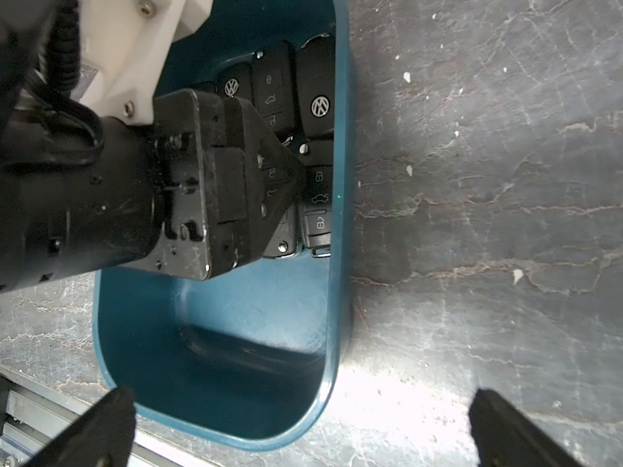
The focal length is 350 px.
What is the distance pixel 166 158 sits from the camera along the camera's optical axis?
5.24 inches

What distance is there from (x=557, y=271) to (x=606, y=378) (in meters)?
0.05

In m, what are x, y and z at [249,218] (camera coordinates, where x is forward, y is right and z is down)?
(0.146, -0.027, -0.007)

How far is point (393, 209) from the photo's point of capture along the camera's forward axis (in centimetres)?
21.8

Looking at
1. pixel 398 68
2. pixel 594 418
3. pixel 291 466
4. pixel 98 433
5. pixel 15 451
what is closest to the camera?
pixel 98 433

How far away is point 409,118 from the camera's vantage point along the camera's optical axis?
0.705 feet

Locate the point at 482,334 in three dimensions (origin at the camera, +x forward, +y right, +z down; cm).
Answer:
(19.7, 9.4, 5.1)

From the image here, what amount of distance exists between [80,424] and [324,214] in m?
0.15

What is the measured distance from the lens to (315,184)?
8.36 inches

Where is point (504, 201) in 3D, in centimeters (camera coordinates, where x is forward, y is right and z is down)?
(19.4, 10.8, -1.7)

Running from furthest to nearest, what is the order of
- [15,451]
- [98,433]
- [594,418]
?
[15,451], [594,418], [98,433]

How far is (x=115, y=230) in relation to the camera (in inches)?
4.74

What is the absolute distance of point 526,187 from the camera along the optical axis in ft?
0.62

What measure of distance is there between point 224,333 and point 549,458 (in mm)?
218

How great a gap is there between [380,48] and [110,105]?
168 mm

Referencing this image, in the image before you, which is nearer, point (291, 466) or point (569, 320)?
point (569, 320)

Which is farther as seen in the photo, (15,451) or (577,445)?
(15,451)

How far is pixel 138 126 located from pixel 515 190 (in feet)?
0.63

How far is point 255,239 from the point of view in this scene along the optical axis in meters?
0.15

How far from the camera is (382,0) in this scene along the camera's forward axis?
0.732 ft

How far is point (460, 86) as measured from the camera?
0.668 ft

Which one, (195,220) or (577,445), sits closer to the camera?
(195,220)

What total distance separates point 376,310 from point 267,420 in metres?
0.09
